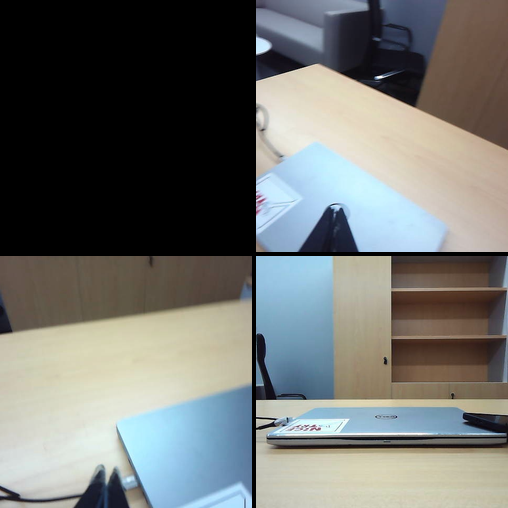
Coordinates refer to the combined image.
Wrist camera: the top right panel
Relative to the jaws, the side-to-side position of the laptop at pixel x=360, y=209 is 0.9cm to the right.
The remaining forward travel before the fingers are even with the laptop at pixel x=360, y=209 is 22.2cm.
